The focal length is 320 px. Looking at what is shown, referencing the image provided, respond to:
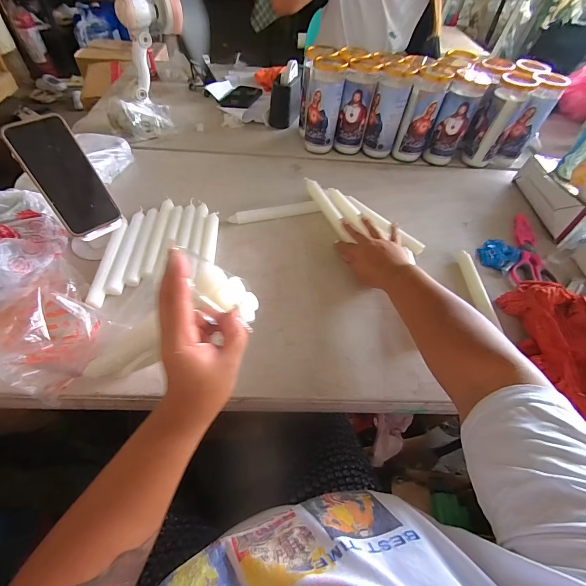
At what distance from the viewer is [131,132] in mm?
763

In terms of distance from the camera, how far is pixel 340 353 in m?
0.46

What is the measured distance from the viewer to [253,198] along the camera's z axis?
2.289 feet

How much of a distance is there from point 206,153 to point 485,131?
2.247 feet

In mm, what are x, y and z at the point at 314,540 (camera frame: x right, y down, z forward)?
(16, 186, 233)

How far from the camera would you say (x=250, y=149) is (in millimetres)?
835

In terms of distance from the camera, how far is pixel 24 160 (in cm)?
43.5

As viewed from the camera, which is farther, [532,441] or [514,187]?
[514,187]

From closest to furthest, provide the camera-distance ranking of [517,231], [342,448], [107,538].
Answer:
[107,538] < [342,448] < [517,231]

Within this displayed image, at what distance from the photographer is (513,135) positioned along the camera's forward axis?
81.5 cm

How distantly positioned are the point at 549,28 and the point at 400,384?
212.8 centimetres

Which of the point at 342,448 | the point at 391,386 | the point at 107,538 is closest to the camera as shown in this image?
the point at 107,538

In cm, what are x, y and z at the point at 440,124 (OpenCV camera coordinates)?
(35.1, -40.2, 78.2)

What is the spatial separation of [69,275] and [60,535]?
1.175 ft

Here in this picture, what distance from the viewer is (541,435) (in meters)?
0.24

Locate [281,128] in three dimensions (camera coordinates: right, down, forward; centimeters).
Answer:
(-3.4, -45.6, 89.1)

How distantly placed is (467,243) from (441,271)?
111 mm

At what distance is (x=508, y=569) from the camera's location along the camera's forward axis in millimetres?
189

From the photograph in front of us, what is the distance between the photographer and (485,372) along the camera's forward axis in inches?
12.34

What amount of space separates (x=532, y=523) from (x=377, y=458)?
2.467 ft

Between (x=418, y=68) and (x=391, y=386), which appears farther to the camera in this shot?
(x=418, y=68)

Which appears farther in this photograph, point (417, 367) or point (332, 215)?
point (332, 215)

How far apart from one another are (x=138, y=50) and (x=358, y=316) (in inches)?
29.93
